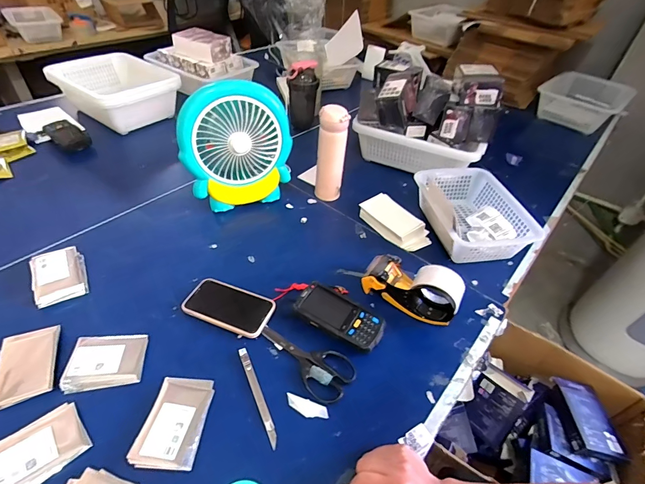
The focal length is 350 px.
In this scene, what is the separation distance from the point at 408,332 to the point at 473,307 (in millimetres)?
149

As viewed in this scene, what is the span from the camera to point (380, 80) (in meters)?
1.00

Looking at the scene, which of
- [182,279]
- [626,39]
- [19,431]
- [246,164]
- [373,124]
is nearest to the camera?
[19,431]

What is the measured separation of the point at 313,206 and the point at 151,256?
0.38 m

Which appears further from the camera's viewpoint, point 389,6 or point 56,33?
point 389,6

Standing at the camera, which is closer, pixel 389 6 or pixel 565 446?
pixel 565 446

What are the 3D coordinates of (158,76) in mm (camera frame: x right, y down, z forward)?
(-588, -591, 1250)

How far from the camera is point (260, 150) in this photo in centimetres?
77.9

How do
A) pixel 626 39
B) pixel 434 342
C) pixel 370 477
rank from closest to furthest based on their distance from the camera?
pixel 370 477, pixel 434 342, pixel 626 39

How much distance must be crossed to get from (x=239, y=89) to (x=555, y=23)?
1219 millimetres

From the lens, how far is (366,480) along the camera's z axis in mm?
403

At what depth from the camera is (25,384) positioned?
0.50 metres

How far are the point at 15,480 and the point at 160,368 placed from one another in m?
0.19

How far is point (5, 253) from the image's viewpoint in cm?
73.7

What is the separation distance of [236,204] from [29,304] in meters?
0.42

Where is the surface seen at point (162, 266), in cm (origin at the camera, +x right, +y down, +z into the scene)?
(-31.5, 4.9, 68.8)

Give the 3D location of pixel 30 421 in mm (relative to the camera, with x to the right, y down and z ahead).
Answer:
(-393, 241, 470)

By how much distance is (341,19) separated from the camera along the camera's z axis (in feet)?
6.51

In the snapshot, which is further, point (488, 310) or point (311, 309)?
point (488, 310)

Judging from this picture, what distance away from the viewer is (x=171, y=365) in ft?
1.77

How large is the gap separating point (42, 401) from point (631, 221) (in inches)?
87.76

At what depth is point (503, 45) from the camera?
1277mm

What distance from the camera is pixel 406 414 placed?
1.662ft
